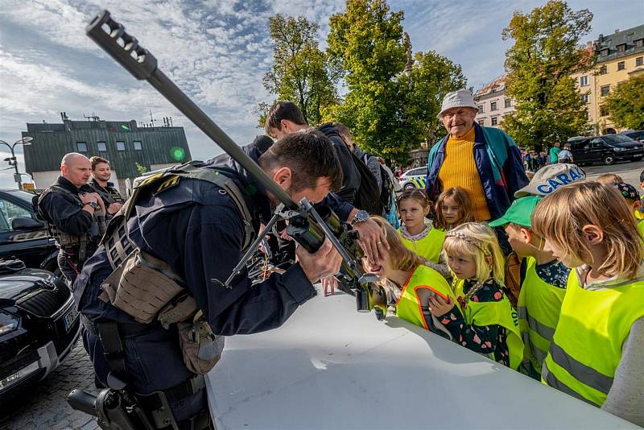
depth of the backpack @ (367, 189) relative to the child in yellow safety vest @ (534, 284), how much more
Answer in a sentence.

Behind the child in yellow safety vest @ (534, 284), at a greater camera distance, sits the backpack @ (367, 189), by 82.2 cm.

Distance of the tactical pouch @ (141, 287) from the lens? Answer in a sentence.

The distance between the lens and the tactical pouch @ (141, 287) is 93.2 cm.

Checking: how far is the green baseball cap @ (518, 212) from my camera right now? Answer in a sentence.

Along the camera's viewing axis, the green baseball cap @ (518, 212) is 152.4 cm out.

